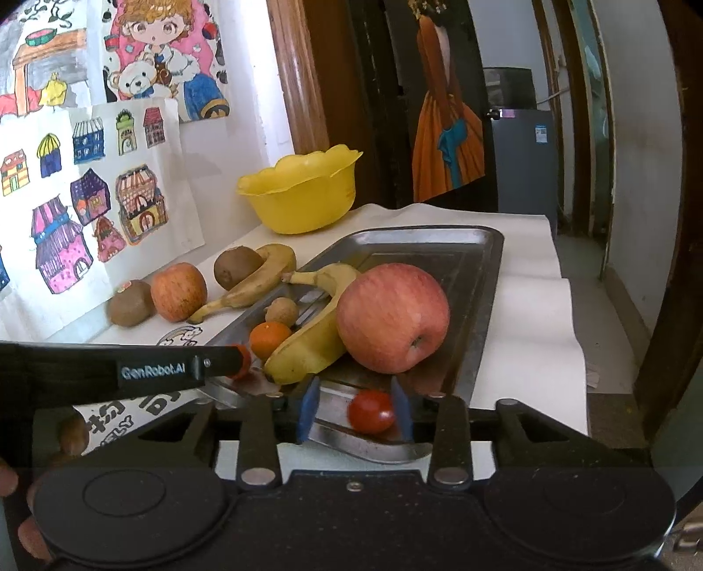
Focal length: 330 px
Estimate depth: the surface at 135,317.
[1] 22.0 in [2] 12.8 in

2

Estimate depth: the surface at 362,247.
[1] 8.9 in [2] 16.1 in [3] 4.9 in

2

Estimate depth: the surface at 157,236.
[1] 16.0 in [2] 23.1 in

1

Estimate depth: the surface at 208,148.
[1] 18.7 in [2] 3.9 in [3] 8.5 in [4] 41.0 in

1

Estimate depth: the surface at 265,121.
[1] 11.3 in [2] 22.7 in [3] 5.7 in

2

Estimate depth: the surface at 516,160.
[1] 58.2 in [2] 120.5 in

1

